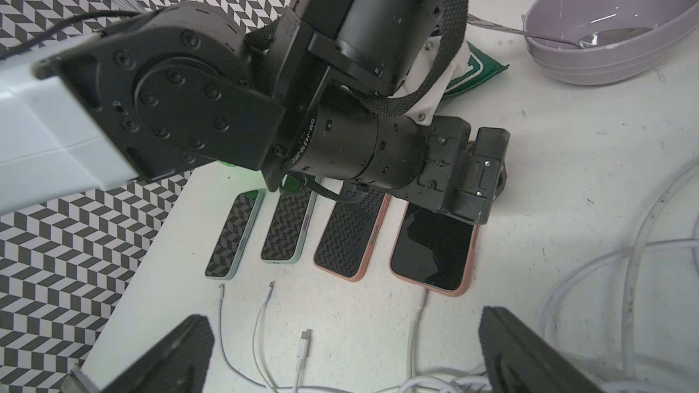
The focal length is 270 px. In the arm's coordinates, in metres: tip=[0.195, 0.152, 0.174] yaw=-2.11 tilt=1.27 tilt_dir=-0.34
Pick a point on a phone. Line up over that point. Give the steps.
Phone: pixel (434, 248)
Going straight down, the gripper lands at: (449, 378)
Error right in the picture ≈ 0.015 m, ignoring height (the point only appears left of the landing spot because of the viewpoint)
Error up in the picture ≈ 0.087 m
Picture right, in the arm's axes = (cos(yaw), sin(yaw)) = (cos(-2.11), sin(-2.11)) = (-0.513, -0.858)
Picture up, in the arm's axes = (-sin(yaw), cos(yaw)) = (0.858, -0.513)
Move = error right × picture right + error up × picture up = 0.015 × (-0.513, -0.858) + 0.087 × (0.858, -0.513) = (0.067, -0.058) m
Goal = tip + move = (0.195, 0.152) + (0.067, -0.058) = (0.262, 0.094) m
Distance to move = √(0.067² + (-0.058)²) = 0.089 m
Already lined up (within 0.02 m)? 0.089 ≥ 0.02, so no
